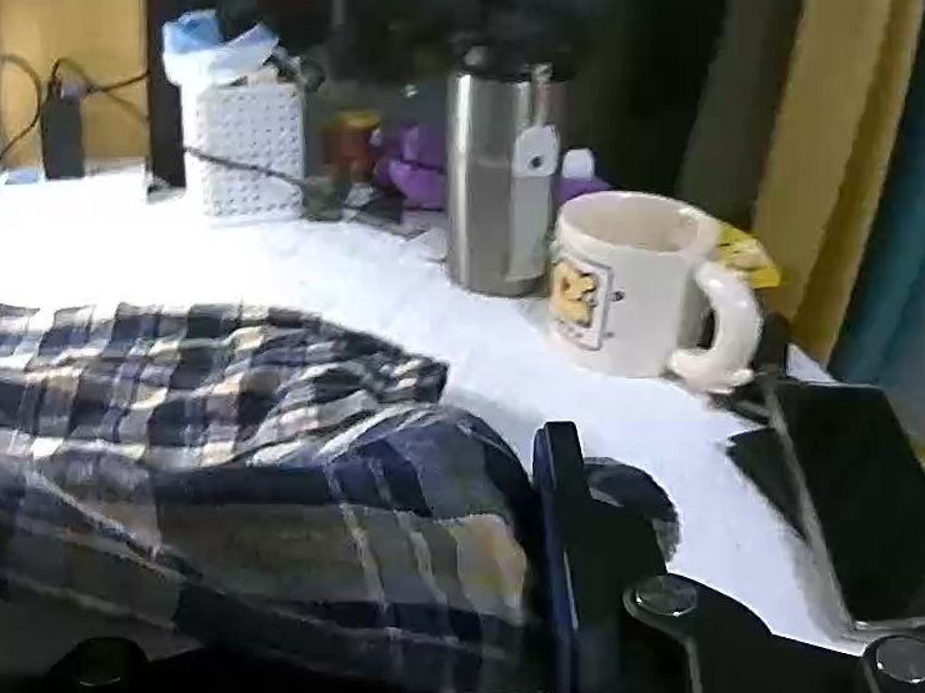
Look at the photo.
What is the depth value of the phone?
That's 30.5 cm.
Edge to edge, how wide is the mug?
The mug: about 12.3 cm.
How far would I have to move to get from the phone located at (883, 528) to the mug located at (633, 280) in a straight line?
approx 19.1 cm
What depth would a depth sensor at the camera report for the white basket?
57.1 cm.
